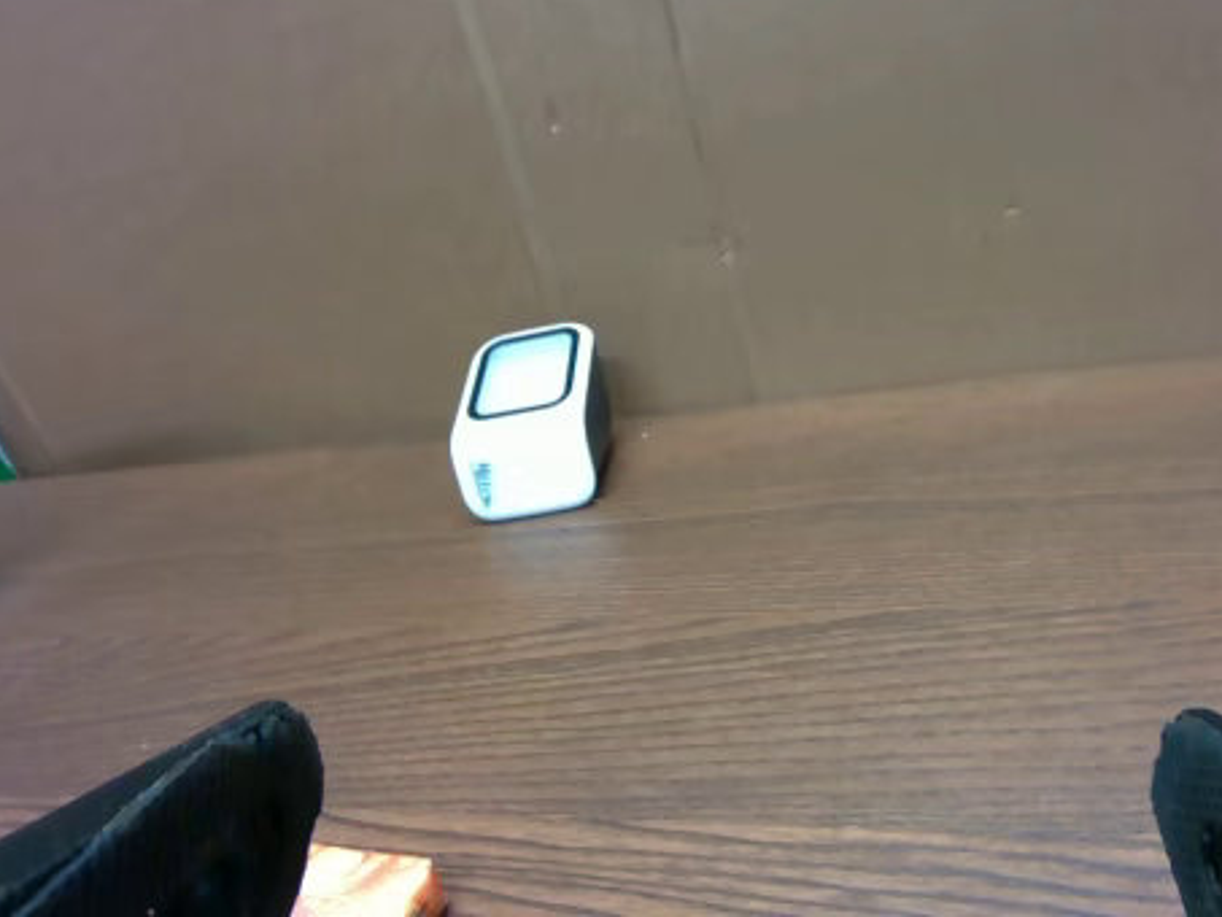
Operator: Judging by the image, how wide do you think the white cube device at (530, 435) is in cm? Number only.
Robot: 9.8
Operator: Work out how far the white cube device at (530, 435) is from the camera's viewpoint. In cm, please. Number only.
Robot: 54.3
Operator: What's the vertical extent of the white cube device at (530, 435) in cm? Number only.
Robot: 8.6
